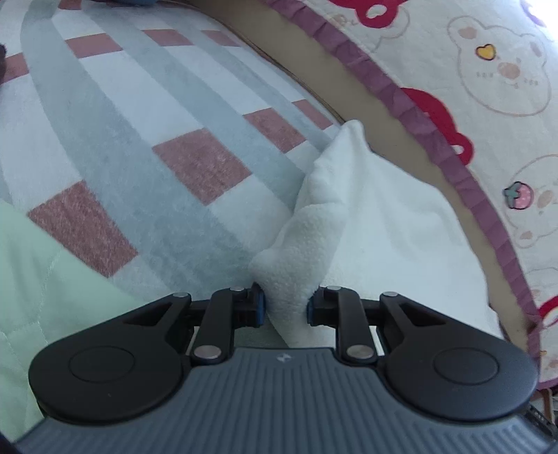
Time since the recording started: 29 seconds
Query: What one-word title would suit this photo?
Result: Laundry
Query: From where this photo was taken, how far away is the spot at (408, 55)? [inches] Leave out the unit.
Result: 14.3
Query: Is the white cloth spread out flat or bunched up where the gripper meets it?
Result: Bunched up
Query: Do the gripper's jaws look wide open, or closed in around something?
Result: The jaws look closed in around a fold of white fabric.
Query: What's the distance from my viewpoint to the spot at (464, 332)? [inches] Leave out the unit.
Result: 2.4
Query: Give the depth of the spot at (438, 74) relative to the camera. [inches] Leave out the unit.
Result: 14.0
Query: Which sits further from the lens, the purple frill at (427, 138) or the checked blanket at (146, 146)?
Result: purple frill
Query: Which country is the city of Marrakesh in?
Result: Marrakesh is in Morocco.
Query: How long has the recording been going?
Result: It has been going for 29 seconds.
